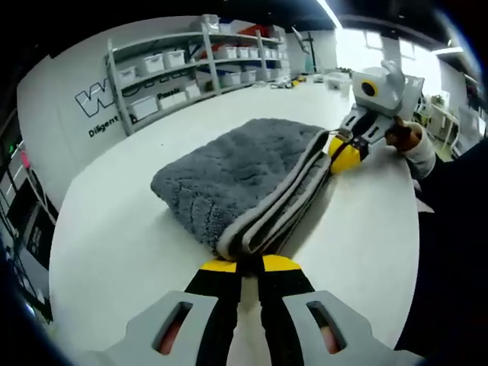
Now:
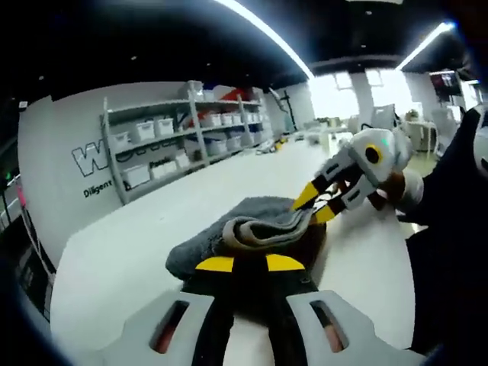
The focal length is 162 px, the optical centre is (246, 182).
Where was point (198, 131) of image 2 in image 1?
[211, 63]
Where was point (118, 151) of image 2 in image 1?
[124, 86]
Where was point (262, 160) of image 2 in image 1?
[277, 94]
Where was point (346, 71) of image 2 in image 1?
[378, 32]
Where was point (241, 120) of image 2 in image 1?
[258, 55]
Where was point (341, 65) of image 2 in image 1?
[374, 26]
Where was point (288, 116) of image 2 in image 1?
[309, 57]
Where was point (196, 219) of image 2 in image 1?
[197, 143]
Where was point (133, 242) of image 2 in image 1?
[130, 171]
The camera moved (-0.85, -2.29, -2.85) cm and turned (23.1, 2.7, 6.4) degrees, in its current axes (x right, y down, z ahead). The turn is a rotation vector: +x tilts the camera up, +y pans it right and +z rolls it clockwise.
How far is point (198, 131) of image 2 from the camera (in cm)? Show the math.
In image 1: (211, 63)
Lens distortion: too large to triangulate
Estimated depth: about 254.7 cm
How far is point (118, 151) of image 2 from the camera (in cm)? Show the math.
In image 1: (124, 86)
Lens distortion: too large to triangulate
Estimated depth: about 154.2 cm
